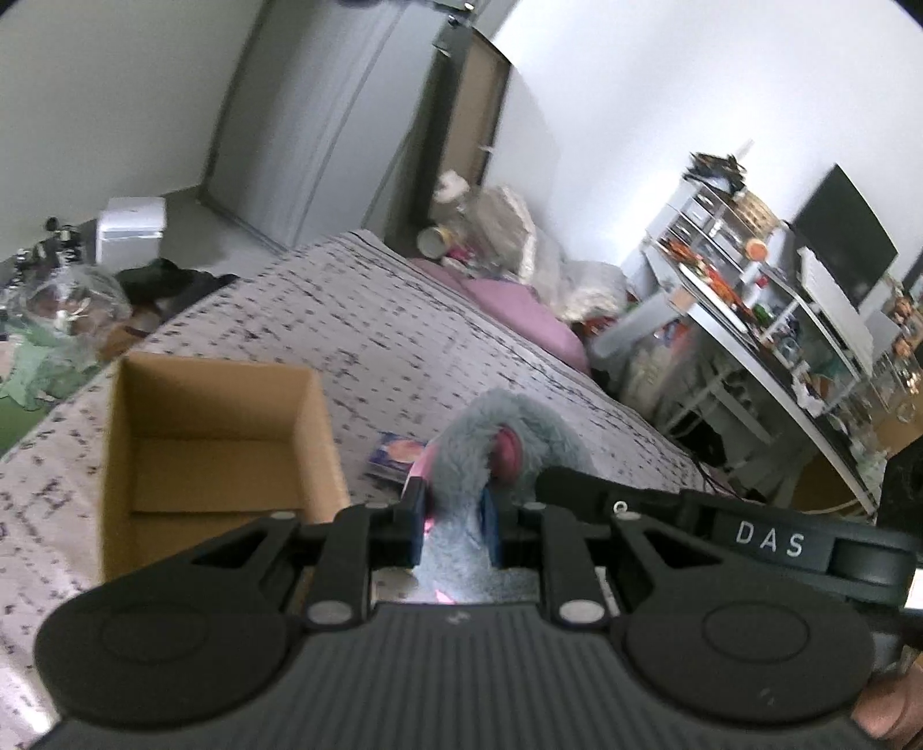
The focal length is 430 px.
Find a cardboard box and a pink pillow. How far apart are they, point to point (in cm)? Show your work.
Cardboard box: at (213, 446), depth ≈ 31.7 cm
Pink pillow: at (511, 303), depth ≈ 75.6 cm
Offset across the image ≈ 36.2 cm
Depth offset = 75.6 − 31.7 = 43.9 cm
Distance = √(offset across the image² + depth offset²) = √(36.2² + 43.9²) = 56.9 cm
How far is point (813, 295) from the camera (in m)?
0.684
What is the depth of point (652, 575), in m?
0.066
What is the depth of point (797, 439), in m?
1.086
